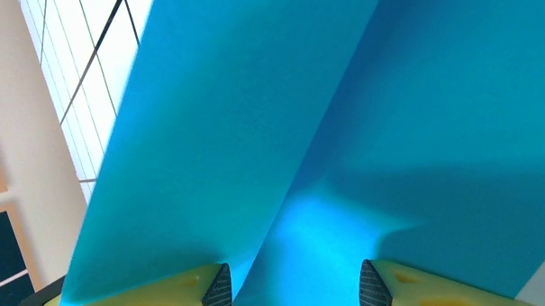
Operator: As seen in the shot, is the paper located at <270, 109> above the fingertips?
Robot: Yes.
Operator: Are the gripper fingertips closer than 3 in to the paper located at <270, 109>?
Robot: Yes.
